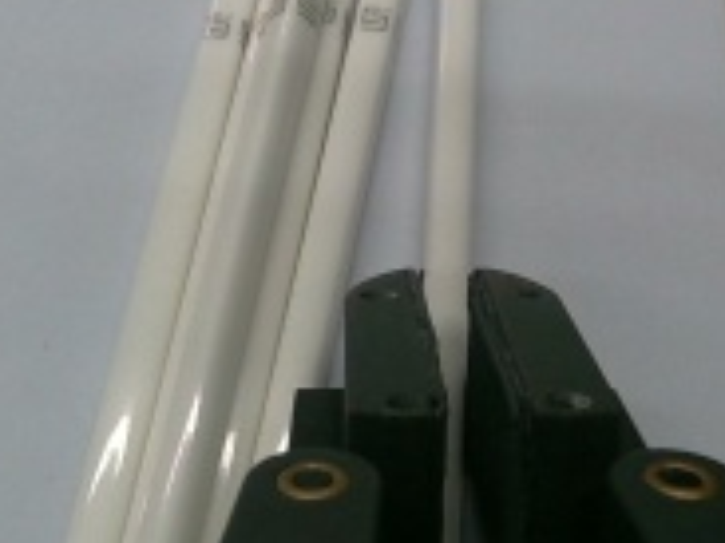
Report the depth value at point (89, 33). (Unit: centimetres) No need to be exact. 15 cm
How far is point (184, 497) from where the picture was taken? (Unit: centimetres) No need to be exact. 10 cm
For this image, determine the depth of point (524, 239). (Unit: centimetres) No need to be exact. 13 cm
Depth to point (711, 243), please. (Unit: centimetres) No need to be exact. 13 cm
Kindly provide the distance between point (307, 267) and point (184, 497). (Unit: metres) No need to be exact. 0.03 m
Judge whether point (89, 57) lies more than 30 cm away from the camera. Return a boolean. False
